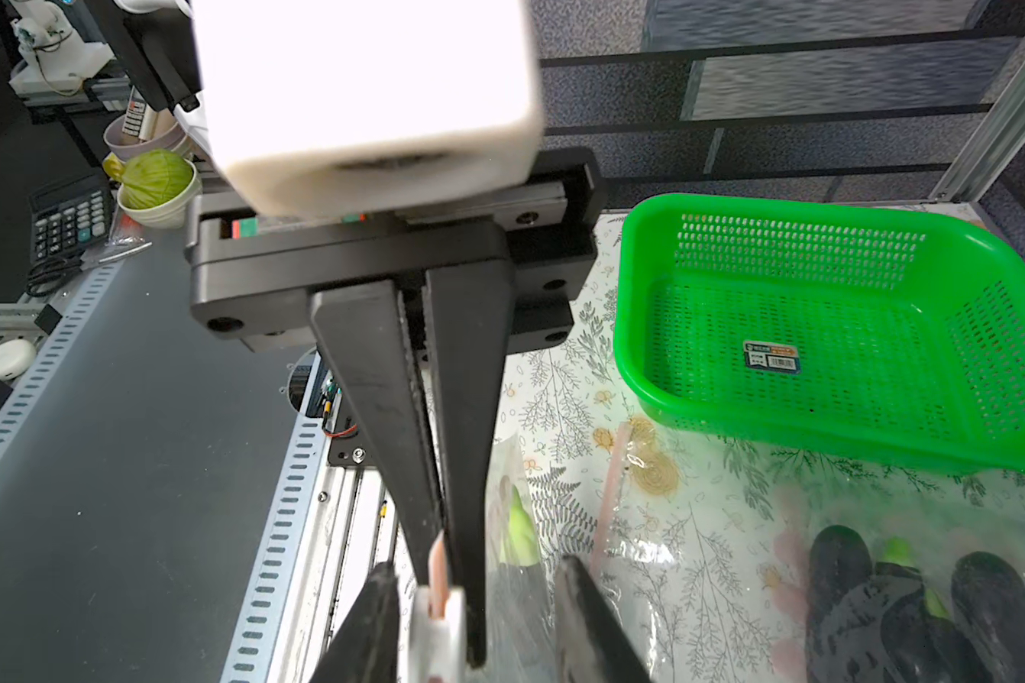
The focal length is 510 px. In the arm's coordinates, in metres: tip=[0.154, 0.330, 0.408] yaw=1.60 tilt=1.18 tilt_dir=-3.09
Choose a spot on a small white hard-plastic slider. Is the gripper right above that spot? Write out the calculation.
Small white hard-plastic slider: pixel (434, 632)
Going straight down, the gripper lands at: (476, 596)
Offset right in the image ≈ -0.007 m
Offset up in the image ≈ -0.006 m
Image right, in the arm's axes = (cos(yaw), sin(yaw)) = (cos(1.60), sin(1.60)) = (-0.029, 1.000)
Image up, in the arm's axes = (-sin(yaw), cos(yaw)) = (-1.000, -0.029)
Move = offset right × image right + offset up × image up = -0.007 × (-0.029, 1.000) + (-0.006) × (-1.000, -0.029) = (0.006, -0.007) m
Goal = tip + move = (0.154, 0.330) + (0.006, -0.007) = (0.160, 0.323) m
Distance to move = √(0.006² + (-0.007)²) = 0.009 m
Lined up (within 0.02 m)? 0.009 < 0.02, so yes
